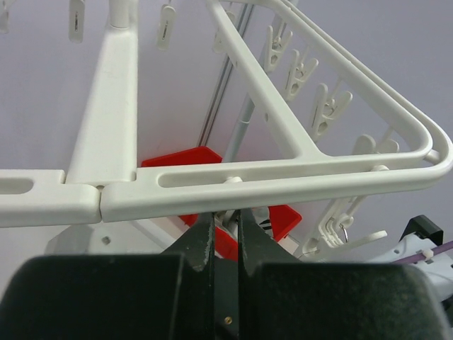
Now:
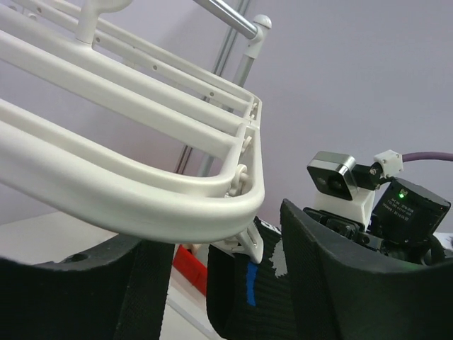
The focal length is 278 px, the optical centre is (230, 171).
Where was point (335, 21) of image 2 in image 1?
out of view
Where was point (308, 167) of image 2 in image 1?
moved
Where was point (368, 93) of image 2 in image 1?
[415, 46]
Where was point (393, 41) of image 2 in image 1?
out of view
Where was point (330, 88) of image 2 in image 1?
[369, 43]
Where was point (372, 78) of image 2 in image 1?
[422, 29]
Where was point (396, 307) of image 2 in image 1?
on the gripper
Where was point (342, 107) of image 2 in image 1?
[383, 65]
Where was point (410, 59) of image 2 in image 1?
out of view
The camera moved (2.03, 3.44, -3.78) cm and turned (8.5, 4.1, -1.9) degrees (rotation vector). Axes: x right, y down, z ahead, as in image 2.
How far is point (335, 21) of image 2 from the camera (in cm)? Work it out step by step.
Same point in image 1: out of view, so can't triangulate
Depth ≈ 77.3 cm
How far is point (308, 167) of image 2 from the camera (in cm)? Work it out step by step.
Same point in image 1: it moved, so can't triangulate
Depth ≈ 26.7 cm
